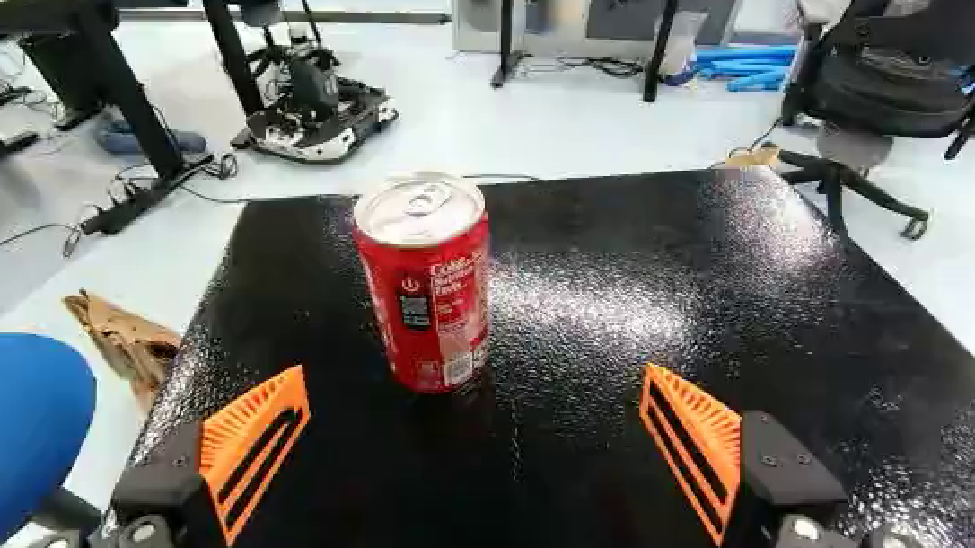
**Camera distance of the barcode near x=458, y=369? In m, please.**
0.224 m

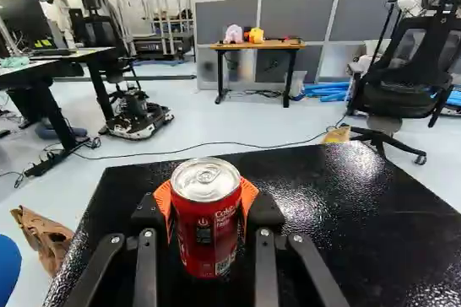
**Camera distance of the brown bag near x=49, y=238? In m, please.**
0.783 m

